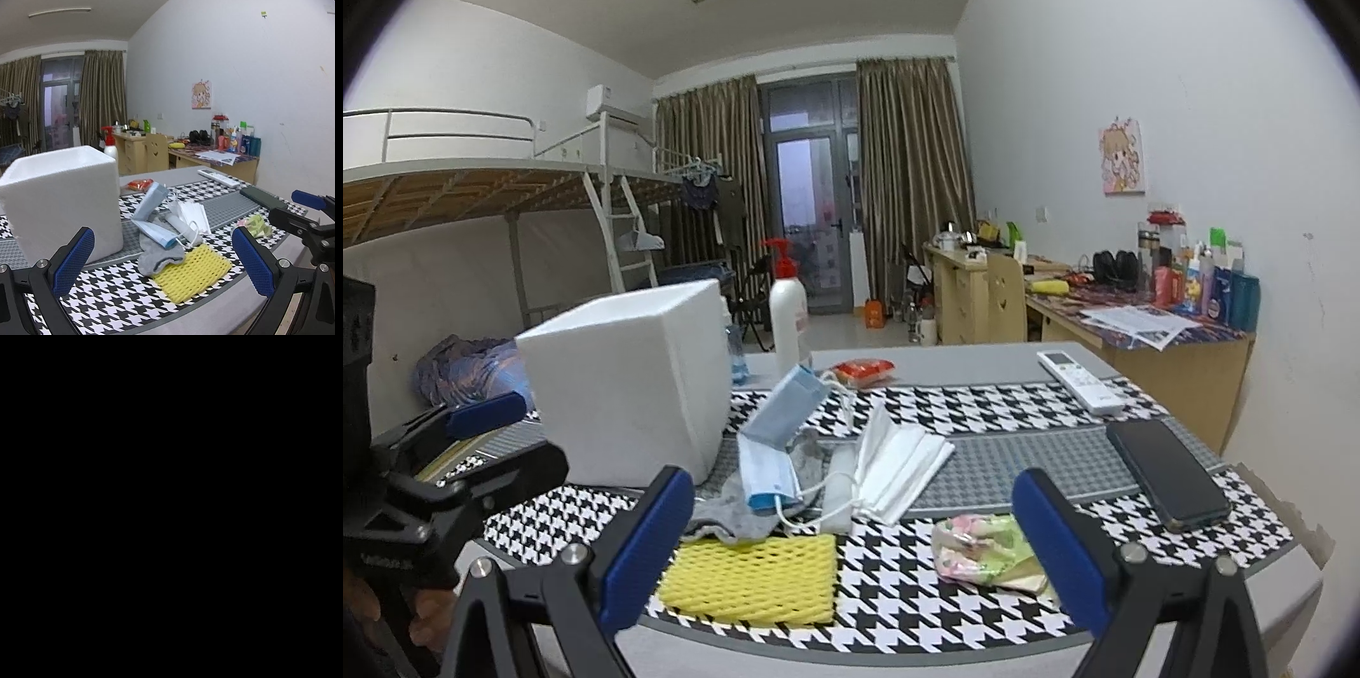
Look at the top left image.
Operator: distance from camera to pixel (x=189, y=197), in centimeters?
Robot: 48.1 cm
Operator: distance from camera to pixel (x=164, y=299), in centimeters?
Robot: 17.4 cm
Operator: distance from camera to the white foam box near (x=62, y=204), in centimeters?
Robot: 17.5 cm
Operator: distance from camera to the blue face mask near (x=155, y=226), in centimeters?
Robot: 30.1 cm
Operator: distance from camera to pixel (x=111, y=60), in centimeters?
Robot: 321.4 cm
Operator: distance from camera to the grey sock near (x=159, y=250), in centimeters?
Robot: 25.5 cm
